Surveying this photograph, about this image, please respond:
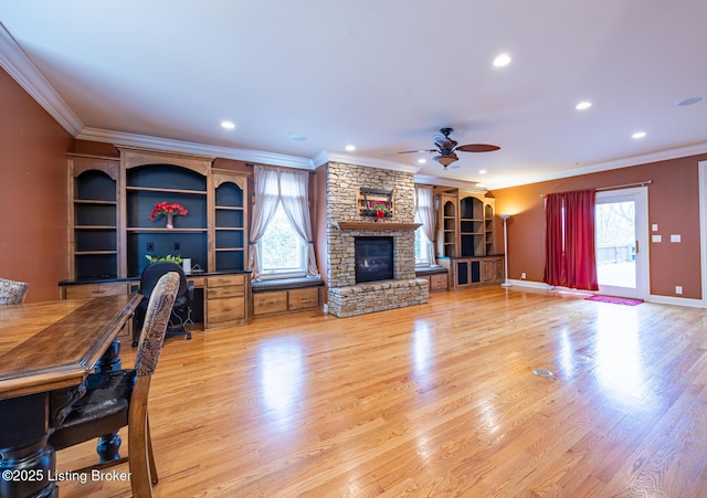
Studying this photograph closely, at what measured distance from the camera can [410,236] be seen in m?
6.11

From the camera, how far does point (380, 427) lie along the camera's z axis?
77.8 inches

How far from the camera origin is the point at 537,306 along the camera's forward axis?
5.42 m

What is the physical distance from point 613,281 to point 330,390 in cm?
665

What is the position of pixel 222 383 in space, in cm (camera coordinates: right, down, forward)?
(-115, 119, 264)

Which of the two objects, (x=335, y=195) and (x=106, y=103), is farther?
(x=335, y=195)

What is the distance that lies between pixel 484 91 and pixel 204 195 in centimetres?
415

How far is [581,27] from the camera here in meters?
2.18

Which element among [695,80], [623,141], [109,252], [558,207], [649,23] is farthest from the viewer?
[558,207]

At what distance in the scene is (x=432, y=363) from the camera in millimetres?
2980

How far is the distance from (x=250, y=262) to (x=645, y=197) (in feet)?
23.9

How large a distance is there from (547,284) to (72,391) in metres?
8.17

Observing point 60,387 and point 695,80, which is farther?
point 695,80

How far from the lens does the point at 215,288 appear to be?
4312 mm

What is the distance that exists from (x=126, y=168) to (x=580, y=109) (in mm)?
5778

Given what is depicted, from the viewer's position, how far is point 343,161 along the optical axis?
5.29m

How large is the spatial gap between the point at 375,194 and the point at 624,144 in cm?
414

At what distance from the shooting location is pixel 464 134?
4305 millimetres

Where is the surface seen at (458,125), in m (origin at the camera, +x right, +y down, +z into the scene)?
(1.41, -1.65, 4.00)

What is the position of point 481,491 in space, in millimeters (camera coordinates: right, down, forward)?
(623, 1186, 1459)

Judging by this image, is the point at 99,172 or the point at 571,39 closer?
the point at 571,39

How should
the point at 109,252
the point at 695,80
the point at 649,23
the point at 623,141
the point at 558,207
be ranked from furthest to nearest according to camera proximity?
the point at 558,207, the point at 623,141, the point at 109,252, the point at 695,80, the point at 649,23

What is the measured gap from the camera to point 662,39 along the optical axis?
232 cm
